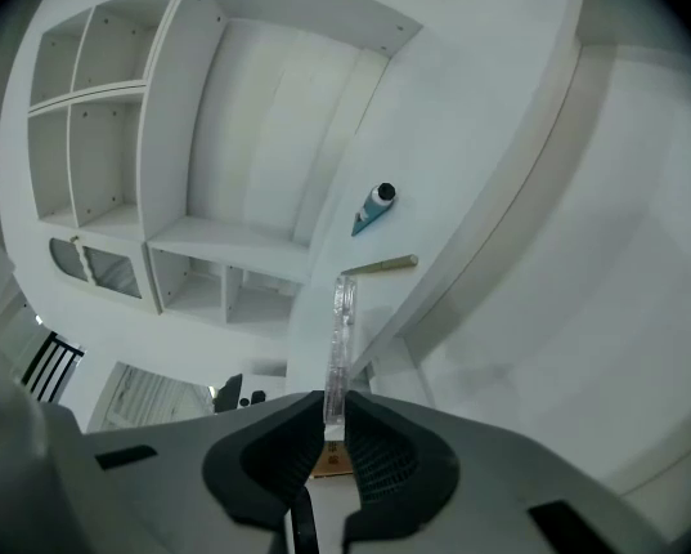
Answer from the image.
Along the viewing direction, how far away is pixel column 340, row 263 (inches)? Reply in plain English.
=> 12.6 inches from the camera.
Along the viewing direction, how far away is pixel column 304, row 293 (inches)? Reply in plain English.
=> 23.3 inches from the camera.
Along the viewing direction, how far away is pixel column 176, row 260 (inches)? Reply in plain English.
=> 22.7 inches from the camera.
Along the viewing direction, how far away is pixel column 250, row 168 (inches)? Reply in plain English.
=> 22.2 inches from the camera.
